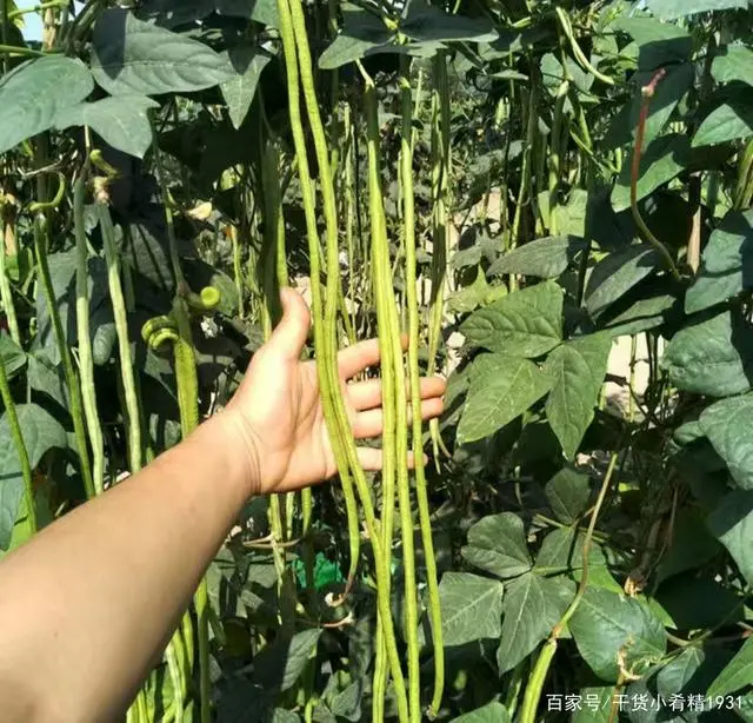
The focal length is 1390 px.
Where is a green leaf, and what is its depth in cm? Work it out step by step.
Position in the image: (151, 58)
Edge pixels: (93, 45), (232, 77)
Apparent size = √((232 − 93)² + (77 − 45)²) = 143 px
Physical size ≈ 12.4 cm
Distance from the camera = focal length × physical size ÷ apparent size = 1390 × 12.4 ÷ 143 = 120.5 cm
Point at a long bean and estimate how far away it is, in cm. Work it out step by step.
Position in the image: (85, 336)
Edge pixels: (78, 178), (99, 493)
Apparent size = √((99 − 78)² + (493 − 178)²) = 316 px
Physical size ≈ 29.1 cm
Distance from the camera = focal length × physical size ÷ apparent size = 1390 × 29.1 ÷ 316 = 128.0 cm
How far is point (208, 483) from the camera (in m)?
1.352
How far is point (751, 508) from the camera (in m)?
1.335
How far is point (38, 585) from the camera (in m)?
1.148
